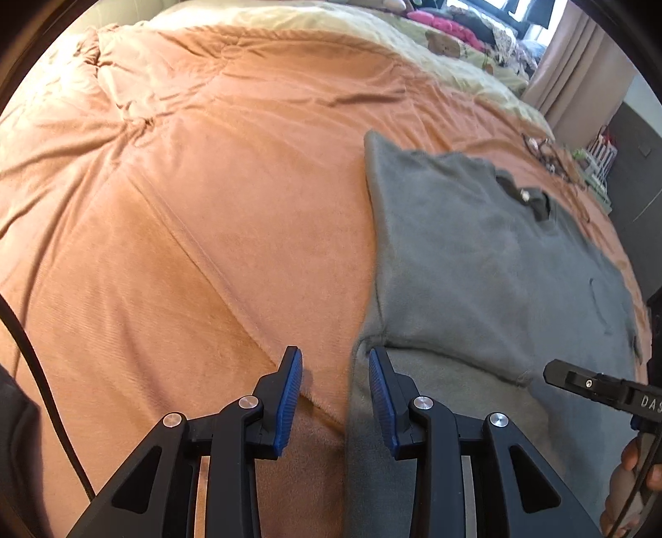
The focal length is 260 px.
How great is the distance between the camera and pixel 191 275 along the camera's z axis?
148 millimetres

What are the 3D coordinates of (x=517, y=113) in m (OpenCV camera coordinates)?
(0.553, -0.478, 0.508)

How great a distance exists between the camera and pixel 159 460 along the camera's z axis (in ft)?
0.143

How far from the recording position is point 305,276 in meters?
0.166

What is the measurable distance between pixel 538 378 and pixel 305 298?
0.624ft

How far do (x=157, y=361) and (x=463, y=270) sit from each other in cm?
21.9

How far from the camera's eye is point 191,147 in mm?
223

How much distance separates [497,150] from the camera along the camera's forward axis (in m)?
0.371

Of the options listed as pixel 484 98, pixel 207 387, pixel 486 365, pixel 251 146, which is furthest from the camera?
pixel 484 98

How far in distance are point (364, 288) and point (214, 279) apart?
98mm

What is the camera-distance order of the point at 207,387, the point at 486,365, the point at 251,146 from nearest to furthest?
the point at 207,387
the point at 486,365
the point at 251,146

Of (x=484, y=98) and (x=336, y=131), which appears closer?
(x=336, y=131)

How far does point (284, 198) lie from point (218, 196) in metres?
0.055

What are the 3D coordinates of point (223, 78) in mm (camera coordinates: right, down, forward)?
(-199, -360, 350)

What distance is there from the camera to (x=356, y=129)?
28.9cm

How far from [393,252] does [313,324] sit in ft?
0.235

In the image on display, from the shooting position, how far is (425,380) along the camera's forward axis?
0.436 ft

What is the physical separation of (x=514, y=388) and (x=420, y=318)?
0.097 metres

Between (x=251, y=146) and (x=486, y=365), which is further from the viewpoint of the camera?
(x=251, y=146)

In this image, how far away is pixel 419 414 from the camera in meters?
0.067

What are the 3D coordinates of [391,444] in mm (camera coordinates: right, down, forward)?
(19, 54, 64)

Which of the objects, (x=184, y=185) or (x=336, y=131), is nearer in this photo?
(x=184, y=185)

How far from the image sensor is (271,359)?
0.130 meters
